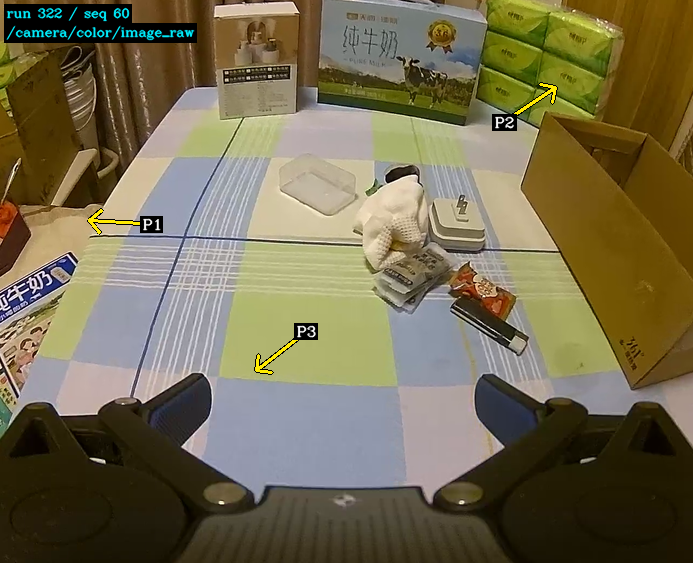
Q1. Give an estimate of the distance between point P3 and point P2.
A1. Approximately 72 centimetres.

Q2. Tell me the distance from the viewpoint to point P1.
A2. Approximately 85 centimetres.

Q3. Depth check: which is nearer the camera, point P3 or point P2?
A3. Point P3.

